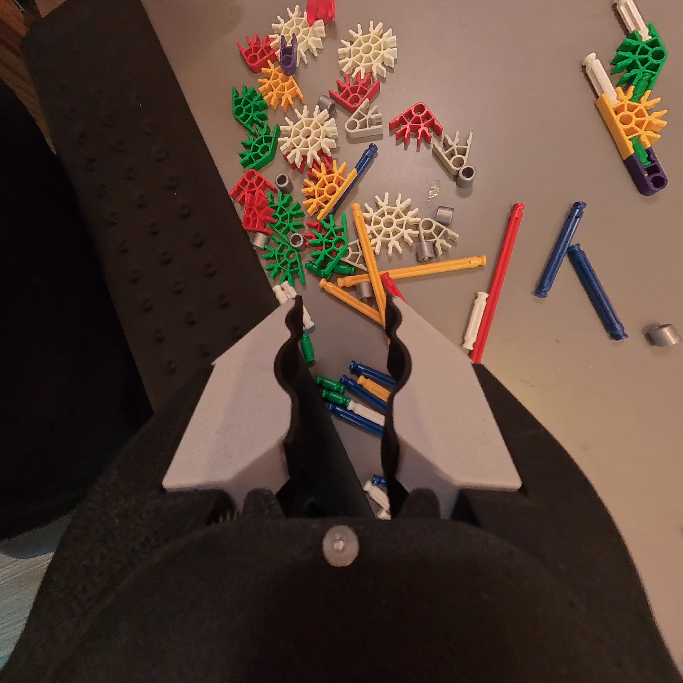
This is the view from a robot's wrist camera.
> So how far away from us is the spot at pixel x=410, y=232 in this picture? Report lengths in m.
0.182
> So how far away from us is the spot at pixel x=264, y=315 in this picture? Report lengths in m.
0.188
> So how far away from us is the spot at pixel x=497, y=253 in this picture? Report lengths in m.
0.178
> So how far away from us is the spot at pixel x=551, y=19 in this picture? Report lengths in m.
0.175
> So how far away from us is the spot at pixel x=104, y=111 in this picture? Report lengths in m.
0.209
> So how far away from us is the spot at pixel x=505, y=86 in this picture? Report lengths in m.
0.179
